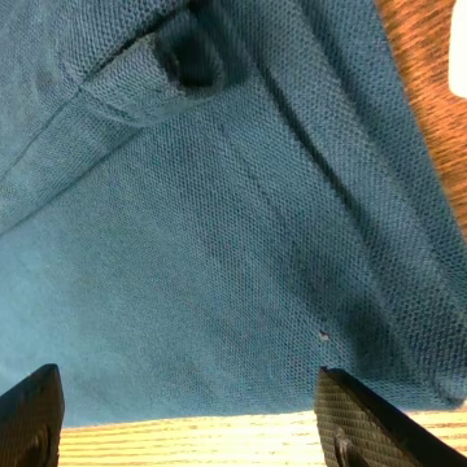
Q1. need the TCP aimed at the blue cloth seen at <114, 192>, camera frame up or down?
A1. Needs to go up.

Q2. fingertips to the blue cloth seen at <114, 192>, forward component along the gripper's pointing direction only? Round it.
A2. Approx. 6 cm.

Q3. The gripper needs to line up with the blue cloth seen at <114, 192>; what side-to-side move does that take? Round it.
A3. Estimate: 3 cm left.

